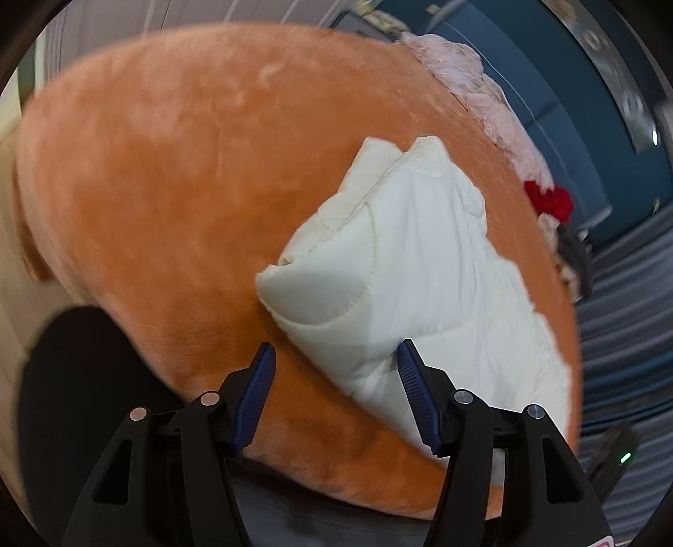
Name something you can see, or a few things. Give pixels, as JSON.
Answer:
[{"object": "dark blue wall", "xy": [579, 86]}]

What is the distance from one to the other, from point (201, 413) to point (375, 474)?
163 mm

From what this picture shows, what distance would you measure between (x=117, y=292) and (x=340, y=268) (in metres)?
0.126

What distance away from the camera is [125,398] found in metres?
0.095

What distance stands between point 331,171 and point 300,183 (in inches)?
1.75

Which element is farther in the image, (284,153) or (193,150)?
(284,153)

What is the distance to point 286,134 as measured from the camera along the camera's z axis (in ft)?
0.710

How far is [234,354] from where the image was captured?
0.449ft

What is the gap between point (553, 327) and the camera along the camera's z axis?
577mm

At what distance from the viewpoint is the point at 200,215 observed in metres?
0.148

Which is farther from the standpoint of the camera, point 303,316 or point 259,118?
point 259,118

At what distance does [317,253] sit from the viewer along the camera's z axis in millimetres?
112

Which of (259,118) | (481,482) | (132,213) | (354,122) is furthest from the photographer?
(354,122)

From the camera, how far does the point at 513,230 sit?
559mm

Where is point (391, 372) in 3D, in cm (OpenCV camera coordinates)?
(2.9, 4.7, 13.3)

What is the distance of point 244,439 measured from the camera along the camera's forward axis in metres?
0.064

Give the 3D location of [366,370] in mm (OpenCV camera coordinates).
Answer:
(15, 45, 131)

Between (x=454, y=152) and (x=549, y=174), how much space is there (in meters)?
1.203
